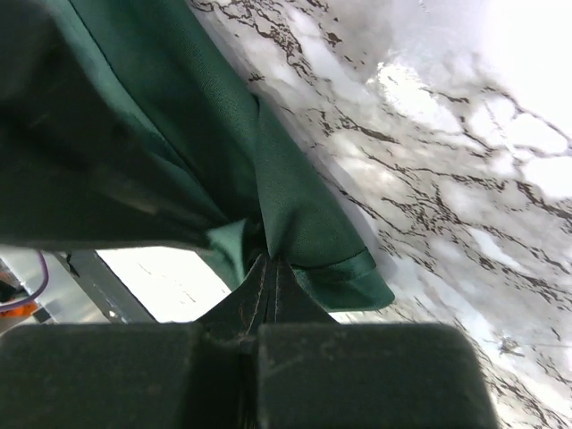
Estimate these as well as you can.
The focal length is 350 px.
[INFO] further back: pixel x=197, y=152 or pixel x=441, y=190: Pixel x=197, y=152
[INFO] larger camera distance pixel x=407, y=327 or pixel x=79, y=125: Pixel x=79, y=125
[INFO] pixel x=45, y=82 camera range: 0.068 metres
